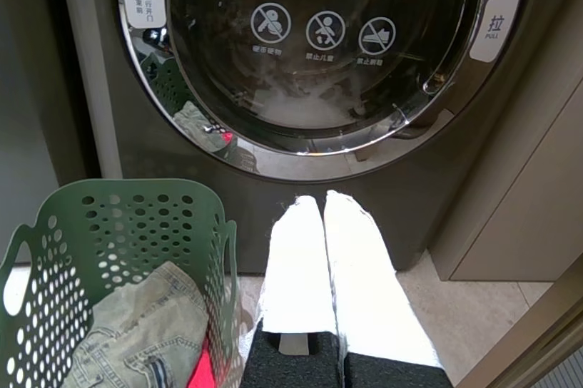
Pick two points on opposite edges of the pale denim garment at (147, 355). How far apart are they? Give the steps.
True size: about 19.1 cm
Opposite edges: (90, 330), (190, 374)
Apparent size = sqrt((190 - 90)^2 + (374 - 330)^2) = 109 px
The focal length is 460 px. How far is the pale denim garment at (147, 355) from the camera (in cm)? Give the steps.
Depth = focal length * true size / apparent size = 460 * 19.1 / 109 = 80.6 cm
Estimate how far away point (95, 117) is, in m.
0.76
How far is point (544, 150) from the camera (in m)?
0.85
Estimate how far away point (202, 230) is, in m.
0.84
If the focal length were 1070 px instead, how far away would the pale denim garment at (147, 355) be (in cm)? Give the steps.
Depth = focal length * true size / apparent size = 1070 * 19.1 / 109 = 187.5 cm
